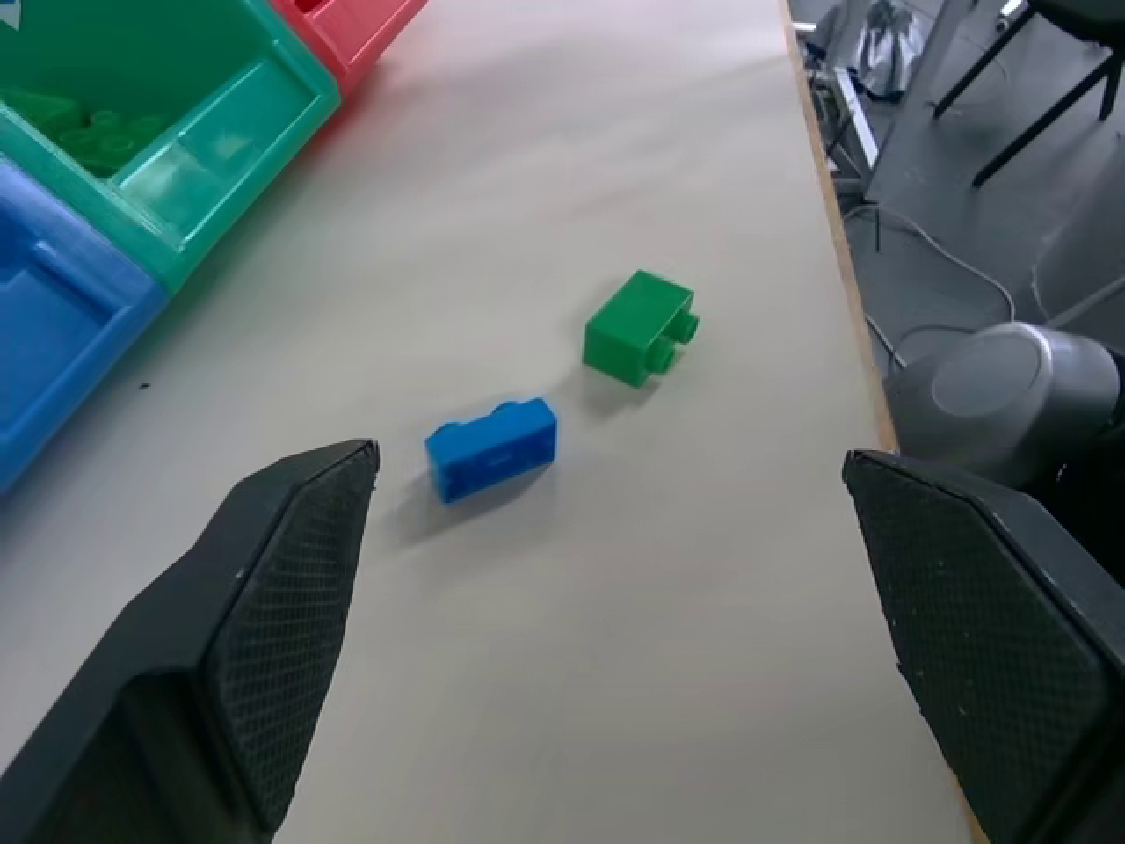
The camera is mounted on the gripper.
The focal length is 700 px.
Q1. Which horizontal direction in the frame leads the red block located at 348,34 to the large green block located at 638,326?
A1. Right.

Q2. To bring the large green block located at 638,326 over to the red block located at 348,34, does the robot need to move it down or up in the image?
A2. Up.

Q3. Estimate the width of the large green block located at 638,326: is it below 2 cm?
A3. Nope.

